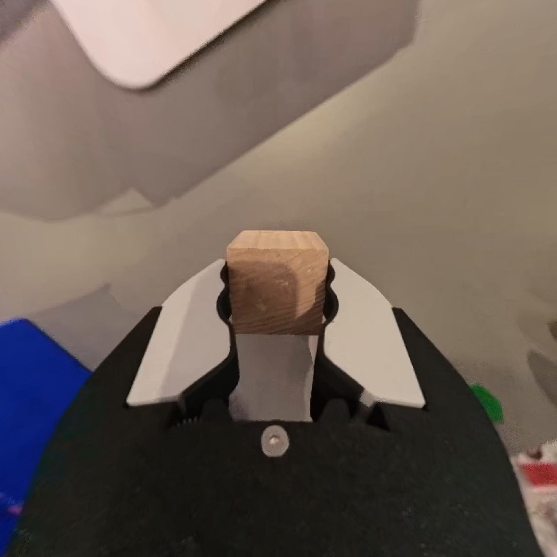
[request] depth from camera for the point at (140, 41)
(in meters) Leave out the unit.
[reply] 0.150
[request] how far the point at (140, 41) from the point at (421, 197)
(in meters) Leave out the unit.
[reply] 0.225
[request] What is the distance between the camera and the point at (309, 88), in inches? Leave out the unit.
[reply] 6.4
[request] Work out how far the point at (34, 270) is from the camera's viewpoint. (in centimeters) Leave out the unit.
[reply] 20.0
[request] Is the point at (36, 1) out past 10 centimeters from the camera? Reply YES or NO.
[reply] YES
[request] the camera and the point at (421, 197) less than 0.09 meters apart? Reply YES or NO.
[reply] NO
